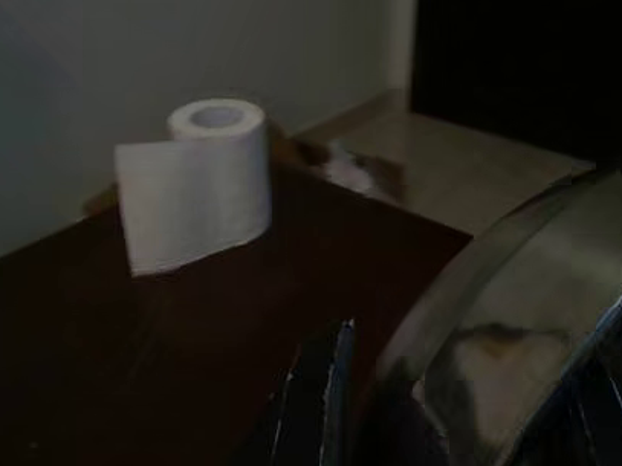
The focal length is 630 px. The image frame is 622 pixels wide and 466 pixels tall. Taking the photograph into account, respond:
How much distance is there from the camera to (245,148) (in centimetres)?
44.9

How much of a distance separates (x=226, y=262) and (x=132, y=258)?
0.065 metres

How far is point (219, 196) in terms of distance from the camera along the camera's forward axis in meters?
0.446

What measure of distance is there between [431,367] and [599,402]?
2.1 cm

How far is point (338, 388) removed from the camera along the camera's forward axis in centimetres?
8.7

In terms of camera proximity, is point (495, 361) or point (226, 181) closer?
point (495, 361)

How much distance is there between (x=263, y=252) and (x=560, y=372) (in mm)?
406

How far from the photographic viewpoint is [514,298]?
0.076m

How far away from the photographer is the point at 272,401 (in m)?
0.083

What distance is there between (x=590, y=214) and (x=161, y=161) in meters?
0.382

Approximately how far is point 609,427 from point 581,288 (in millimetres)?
17

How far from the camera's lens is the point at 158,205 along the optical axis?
1.438 feet

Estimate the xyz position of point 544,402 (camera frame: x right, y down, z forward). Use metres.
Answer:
(0.026, 0.019, 0.067)

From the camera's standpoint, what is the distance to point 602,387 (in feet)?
0.247

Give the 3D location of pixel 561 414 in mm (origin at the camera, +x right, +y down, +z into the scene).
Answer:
(30, 22, 72)

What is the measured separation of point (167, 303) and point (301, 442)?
362 millimetres

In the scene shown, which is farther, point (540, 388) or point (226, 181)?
point (226, 181)

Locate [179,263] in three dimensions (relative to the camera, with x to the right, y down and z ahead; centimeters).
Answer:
(-9.2, 2.2, 45.6)

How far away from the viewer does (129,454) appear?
1.053ft

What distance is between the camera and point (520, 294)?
7.6 cm
